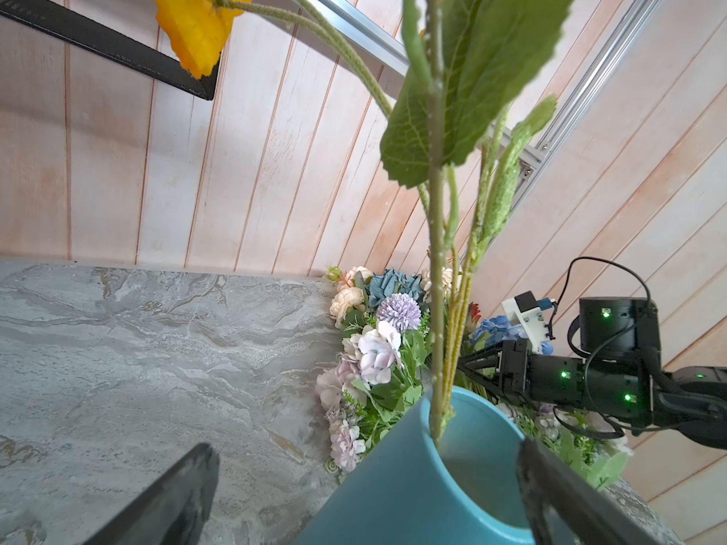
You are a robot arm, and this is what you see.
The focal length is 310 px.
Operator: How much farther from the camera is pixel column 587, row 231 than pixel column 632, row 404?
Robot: 0.385 meters
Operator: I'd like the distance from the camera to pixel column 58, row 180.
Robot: 0.367 meters
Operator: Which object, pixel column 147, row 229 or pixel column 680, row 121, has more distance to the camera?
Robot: Pixel column 680, row 121
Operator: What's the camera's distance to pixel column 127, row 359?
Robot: 0.322 meters
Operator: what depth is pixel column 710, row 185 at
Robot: 0.555 meters
